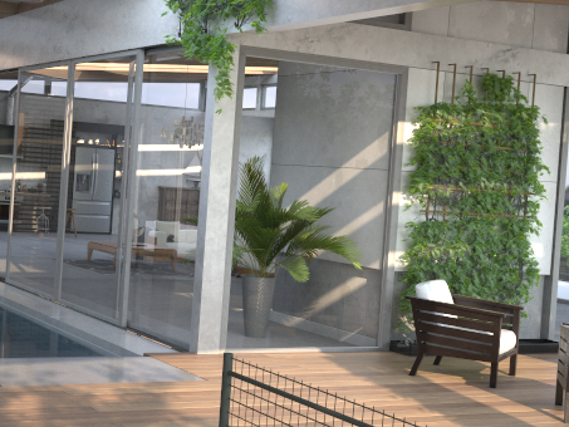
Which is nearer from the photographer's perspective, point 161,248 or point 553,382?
point 553,382

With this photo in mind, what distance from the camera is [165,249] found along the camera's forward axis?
10271mm

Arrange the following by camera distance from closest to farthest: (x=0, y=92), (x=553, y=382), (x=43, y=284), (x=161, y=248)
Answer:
(x=553, y=382) → (x=161, y=248) → (x=43, y=284) → (x=0, y=92)

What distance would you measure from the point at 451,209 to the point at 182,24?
3.10 meters

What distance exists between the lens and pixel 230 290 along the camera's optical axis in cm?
965

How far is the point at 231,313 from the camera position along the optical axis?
9677mm

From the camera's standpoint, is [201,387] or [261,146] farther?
[261,146]

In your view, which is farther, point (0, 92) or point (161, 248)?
point (0, 92)

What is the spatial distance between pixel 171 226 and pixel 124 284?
0.98 m

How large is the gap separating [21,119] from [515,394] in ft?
24.4

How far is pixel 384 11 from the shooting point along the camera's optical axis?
24.9 ft

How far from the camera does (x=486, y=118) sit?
35.3ft

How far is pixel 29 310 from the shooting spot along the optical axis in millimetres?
11729

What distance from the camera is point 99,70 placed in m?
11.6

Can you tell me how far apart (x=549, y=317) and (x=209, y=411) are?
5394 millimetres

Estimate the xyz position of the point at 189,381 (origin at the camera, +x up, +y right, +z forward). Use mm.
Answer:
(-1239, -707, 8221)

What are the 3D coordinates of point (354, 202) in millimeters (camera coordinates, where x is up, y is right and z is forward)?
(99, 634, 10292)

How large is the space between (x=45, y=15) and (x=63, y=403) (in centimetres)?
706

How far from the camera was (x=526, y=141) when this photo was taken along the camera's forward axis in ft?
36.5

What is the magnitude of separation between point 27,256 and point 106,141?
2.62m

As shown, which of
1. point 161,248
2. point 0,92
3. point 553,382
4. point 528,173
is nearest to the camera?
point 553,382

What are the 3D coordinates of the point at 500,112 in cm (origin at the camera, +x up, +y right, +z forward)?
(97, 205, 1091)

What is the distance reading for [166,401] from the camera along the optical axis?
7.44m
